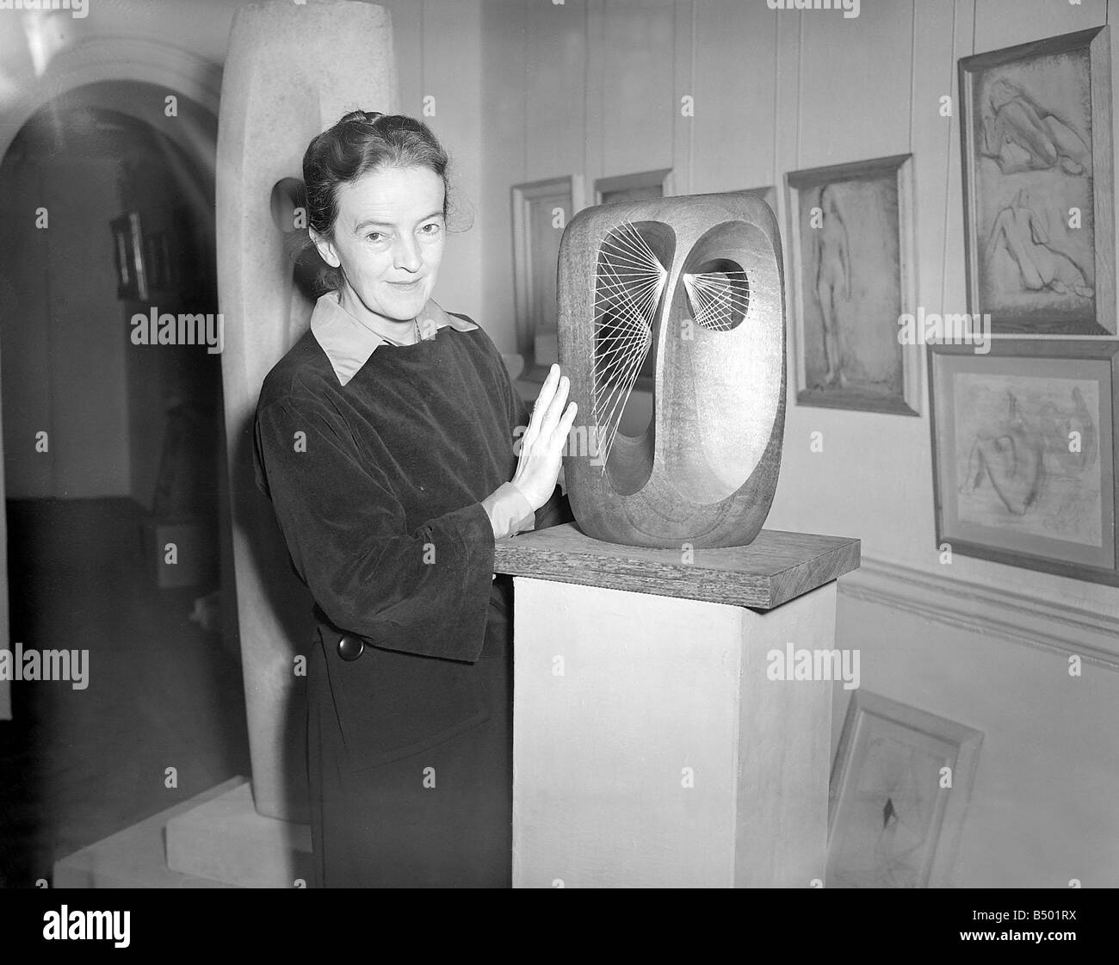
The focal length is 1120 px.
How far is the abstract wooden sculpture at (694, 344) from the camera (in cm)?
121.9
